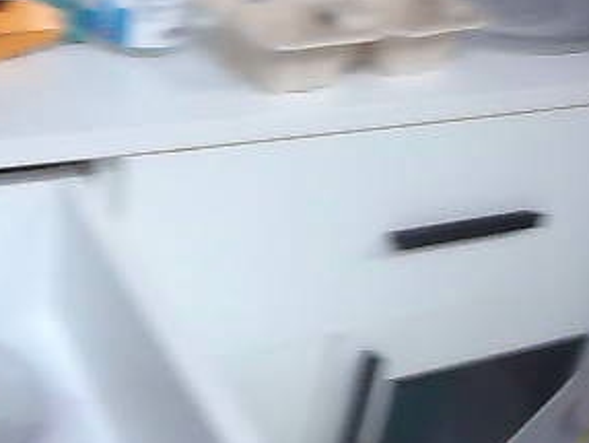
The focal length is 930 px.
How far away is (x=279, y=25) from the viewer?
0.640 metres

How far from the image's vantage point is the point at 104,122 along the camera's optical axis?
0.568 metres

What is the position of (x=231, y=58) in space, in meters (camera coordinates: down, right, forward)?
(-0.116, -0.045, 0.666)

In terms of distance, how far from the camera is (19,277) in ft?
1.921

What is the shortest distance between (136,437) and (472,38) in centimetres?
46.8

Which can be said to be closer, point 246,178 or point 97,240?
point 97,240

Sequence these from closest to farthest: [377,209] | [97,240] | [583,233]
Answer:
1. [97,240]
2. [377,209]
3. [583,233]

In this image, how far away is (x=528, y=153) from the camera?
0.766 meters

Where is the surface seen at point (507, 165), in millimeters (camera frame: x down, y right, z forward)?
(-44, 169, 762)

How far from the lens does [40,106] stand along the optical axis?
572 millimetres

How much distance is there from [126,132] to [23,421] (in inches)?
7.28

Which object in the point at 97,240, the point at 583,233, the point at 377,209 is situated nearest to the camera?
the point at 97,240

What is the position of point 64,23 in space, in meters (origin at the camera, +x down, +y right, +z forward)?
(-0.141, -0.164, 0.659)

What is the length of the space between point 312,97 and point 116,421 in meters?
0.259

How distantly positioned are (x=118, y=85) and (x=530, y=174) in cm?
35.4

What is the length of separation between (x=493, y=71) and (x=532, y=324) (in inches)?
10.73

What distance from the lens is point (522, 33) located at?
31.79 inches

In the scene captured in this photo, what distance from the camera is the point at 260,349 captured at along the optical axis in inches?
28.87

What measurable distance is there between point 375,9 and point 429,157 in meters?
0.117

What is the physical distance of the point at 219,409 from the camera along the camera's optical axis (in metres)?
0.435

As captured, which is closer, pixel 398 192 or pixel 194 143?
pixel 194 143

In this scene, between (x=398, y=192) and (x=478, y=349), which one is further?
(x=478, y=349)

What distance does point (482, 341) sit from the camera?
2.874 feet
